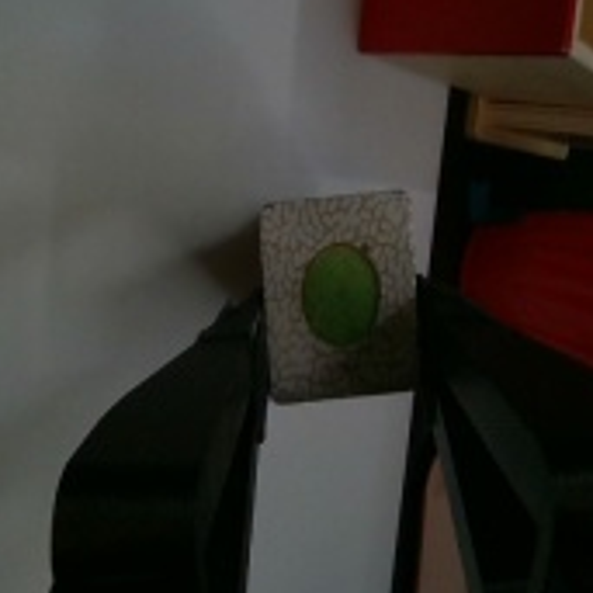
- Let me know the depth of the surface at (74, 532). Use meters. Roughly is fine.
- 0.07 meters.
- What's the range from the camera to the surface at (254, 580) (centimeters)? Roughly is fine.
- 25 centimeters.
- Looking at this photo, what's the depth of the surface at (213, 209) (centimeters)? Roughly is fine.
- 20 centimeters.
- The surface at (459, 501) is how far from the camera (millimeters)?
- 112 millimeters.
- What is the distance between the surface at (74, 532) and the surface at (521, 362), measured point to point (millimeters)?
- 73 millimeters.
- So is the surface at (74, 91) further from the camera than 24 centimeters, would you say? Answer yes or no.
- No.
